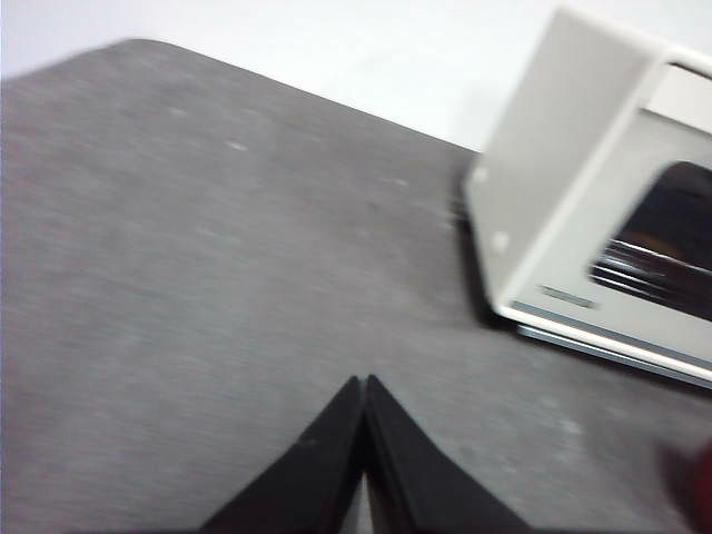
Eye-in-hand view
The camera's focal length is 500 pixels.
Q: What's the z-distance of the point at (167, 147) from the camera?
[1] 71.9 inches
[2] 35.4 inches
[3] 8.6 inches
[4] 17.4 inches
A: [4]
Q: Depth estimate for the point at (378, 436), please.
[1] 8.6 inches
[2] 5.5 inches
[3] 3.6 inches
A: [3]
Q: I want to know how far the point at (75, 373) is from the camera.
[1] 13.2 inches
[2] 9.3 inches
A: [2]
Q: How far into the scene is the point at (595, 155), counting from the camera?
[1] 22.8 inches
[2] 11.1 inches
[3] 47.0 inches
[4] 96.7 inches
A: [2]
